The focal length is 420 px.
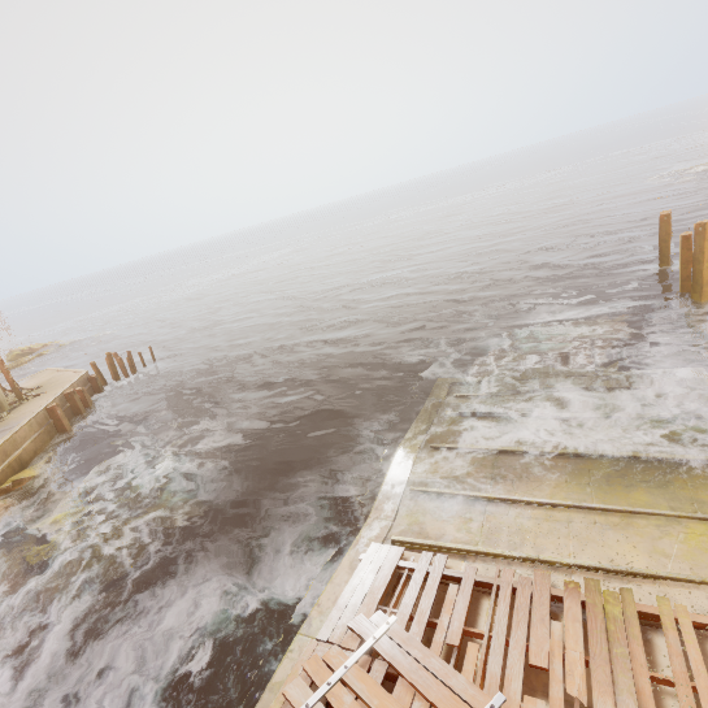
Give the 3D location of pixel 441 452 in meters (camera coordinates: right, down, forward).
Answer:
(2.14, 2.45, 10.60)

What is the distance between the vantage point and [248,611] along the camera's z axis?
27.7ft

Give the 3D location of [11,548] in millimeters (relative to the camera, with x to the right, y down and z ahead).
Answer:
(-10485, 5932, 12320)

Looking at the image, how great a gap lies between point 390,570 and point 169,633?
492 centimetres

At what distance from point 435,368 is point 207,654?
12319 mm

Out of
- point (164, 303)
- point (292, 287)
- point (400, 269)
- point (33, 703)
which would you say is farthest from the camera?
point (164, 303)

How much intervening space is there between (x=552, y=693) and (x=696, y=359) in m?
12.3

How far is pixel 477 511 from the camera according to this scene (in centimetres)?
851

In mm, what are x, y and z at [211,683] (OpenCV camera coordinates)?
(-2533, 5790, 7365)

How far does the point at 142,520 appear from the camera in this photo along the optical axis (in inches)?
458

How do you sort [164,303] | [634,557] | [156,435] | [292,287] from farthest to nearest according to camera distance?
[164,303]
[292,287]
[156,435]
[634,557]

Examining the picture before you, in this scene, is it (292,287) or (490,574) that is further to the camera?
(292,287)

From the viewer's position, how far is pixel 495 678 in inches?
206

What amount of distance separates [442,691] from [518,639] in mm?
1277

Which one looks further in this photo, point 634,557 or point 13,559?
point 13,559

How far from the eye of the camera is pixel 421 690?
5.16m

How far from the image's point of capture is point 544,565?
7000 millimetres

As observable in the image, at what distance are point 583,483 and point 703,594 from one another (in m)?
2.60

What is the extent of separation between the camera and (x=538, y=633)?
5.74 metres

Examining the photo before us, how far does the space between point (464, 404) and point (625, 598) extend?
22.7 ft

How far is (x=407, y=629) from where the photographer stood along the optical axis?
250 inches

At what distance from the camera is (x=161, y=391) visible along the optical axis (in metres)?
23.4

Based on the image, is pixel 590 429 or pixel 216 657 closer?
pixel 216 657
